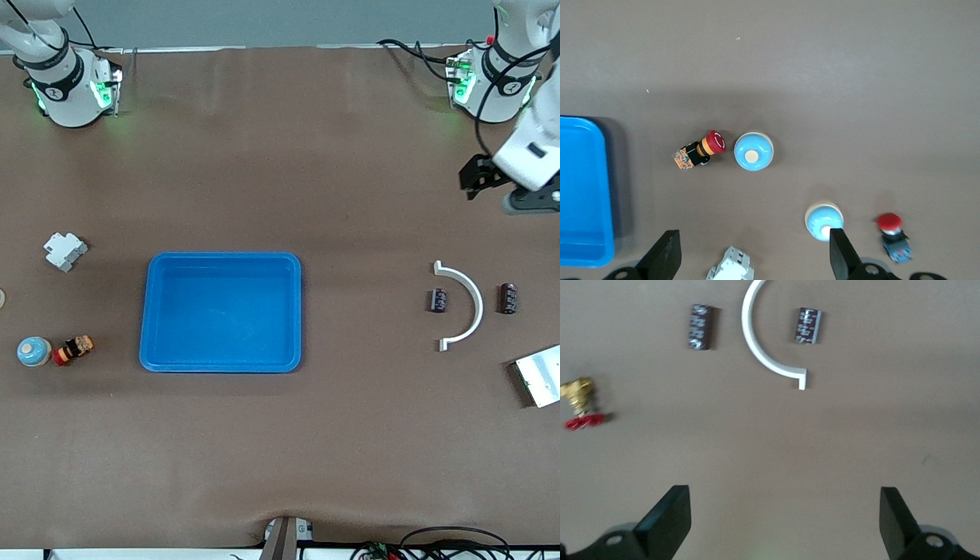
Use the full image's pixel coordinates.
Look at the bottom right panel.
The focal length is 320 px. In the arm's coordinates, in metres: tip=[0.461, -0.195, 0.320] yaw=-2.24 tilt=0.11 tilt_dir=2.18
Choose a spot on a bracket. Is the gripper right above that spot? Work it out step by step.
Bracket: at (747, 319)
Going straight down, the gripper lands at: (804, 385)
Error right in the picture ≈ -0.076 m
Error up in the picture ≈ 0.095 m
Picture right, in the arm's axes = (cos(yaw), sin(yaw)) = (cos(-2.24), sin(-2.24)) = (-0.620, -0.784)
Picture up, in the arm's axes = (-sin(yaw), cos(yaw)) = (0.784, -0.620)
Move = error right × picture right + error up × picture up = -0.076 × (-0.620, -0.784) + 0.095 × (0.784, -0.620) = (0.122, 0.001) m
Goal = tip + move = (0.461, -0.195) + (0.122, 0.001) = (0.583, -0.194) m
Distance to move = √(0.122² + 0.001²) = 0.122 m
Lined up (within 0.02 m)? 0.122 ≥ 0.02, so no
